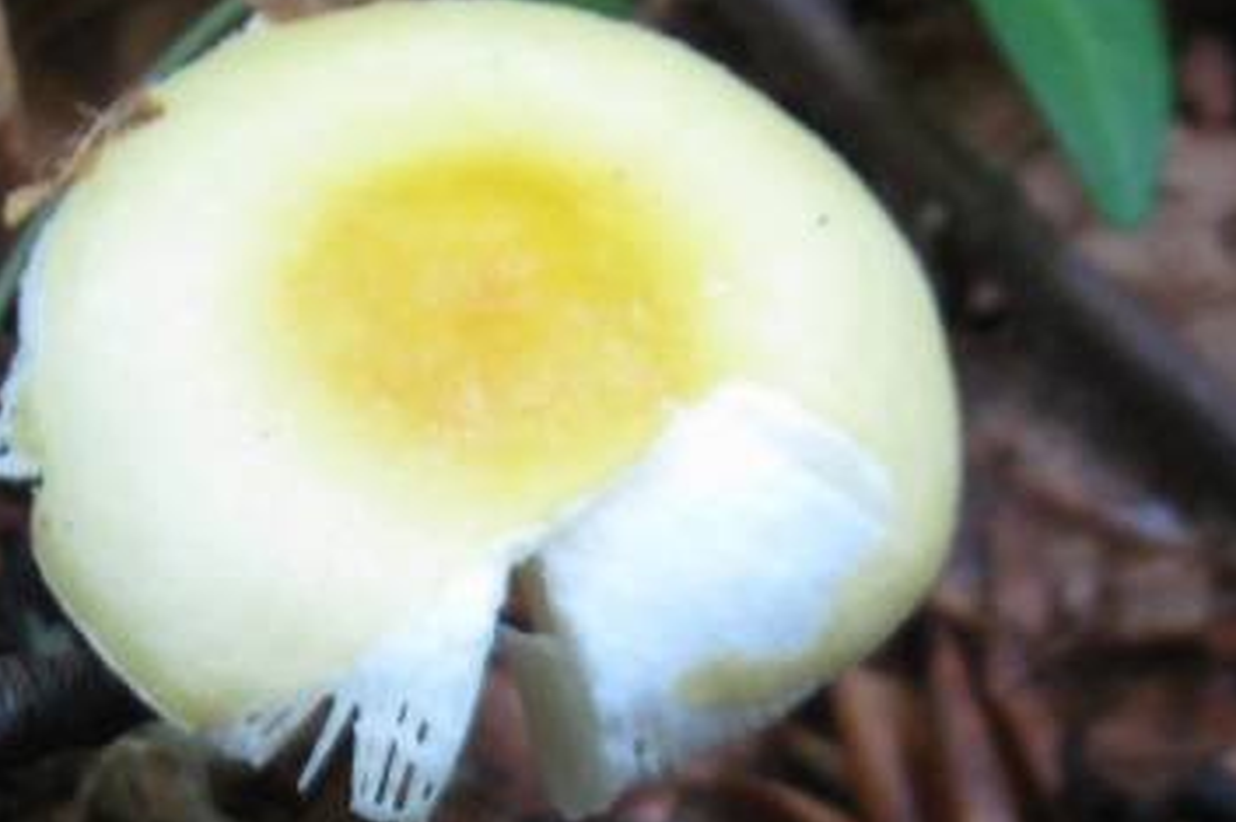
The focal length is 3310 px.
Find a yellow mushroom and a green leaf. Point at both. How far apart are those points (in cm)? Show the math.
Yellow mushroom: at (477, 397), depth ≈ 15.7 cm
Green leaf: at (1062, 5), depth ≈ 19.3 cm
Gap in the image plane ≈ 4.3 cm
Depth gap = 19.3 − 15.7 = 3.6 cm
Straight-line distance = √(gap in the image plane² + depth gap²) = √(4.3² + 3.6²) = 5.6 cm
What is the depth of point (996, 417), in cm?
21.9
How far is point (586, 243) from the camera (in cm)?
16.1
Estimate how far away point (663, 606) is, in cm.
15.4
